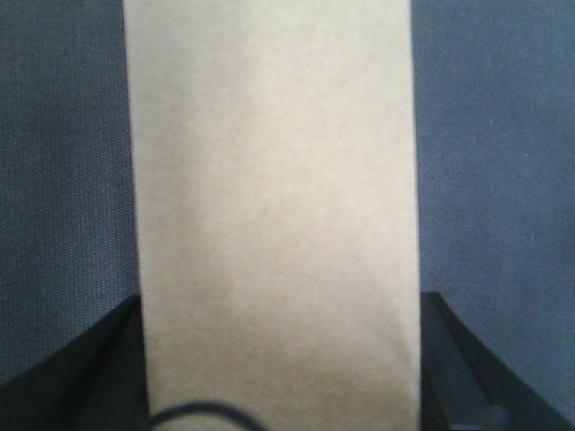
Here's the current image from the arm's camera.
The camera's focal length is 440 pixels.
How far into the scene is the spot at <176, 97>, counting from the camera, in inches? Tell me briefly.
The spot at <176, 97> lies at roughly 3.2 inches from the camera.
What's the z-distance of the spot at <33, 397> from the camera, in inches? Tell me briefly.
Relative to the camera, the spot at <33, 397> sits at a depth of 2.6 inches.
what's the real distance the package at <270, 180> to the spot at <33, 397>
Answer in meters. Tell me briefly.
Measured point to point, the package at <270, 180> and the spot at <33, 397> are 0.050 meters apart.
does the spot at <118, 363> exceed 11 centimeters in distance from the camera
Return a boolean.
false
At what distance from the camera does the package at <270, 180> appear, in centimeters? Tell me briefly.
From the lens, the package at <270, 180> is about 8.2 centimeters away.
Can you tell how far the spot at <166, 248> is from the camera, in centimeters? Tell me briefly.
The spot at <166, 248> is at a depth of 8.2 centimeters.
